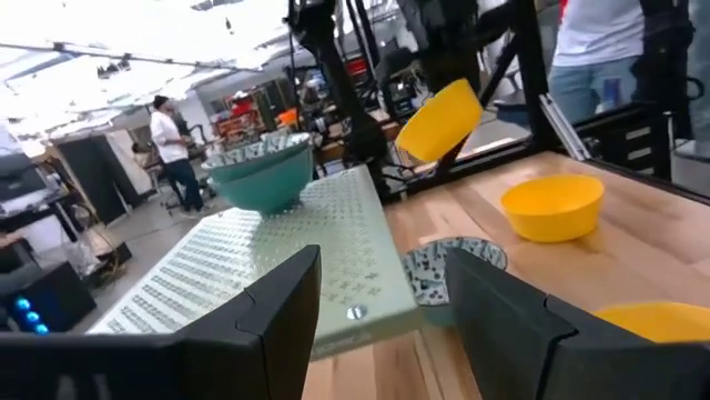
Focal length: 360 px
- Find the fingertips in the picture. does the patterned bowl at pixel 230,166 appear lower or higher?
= higher
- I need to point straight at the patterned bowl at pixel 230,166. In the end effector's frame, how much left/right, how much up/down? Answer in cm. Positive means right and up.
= -13.8, -3.1
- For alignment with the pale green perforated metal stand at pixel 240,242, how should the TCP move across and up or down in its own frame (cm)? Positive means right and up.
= -12.2, -9.5
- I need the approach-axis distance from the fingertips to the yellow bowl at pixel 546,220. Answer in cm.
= 29.8
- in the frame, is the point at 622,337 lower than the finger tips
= yes
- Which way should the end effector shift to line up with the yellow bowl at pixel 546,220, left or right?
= right
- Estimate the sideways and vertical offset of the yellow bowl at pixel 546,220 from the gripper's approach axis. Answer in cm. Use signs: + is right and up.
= 21.3, -10.9
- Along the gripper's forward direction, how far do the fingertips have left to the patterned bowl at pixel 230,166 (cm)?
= 25.1
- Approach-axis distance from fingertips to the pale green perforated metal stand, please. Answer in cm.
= 21.0
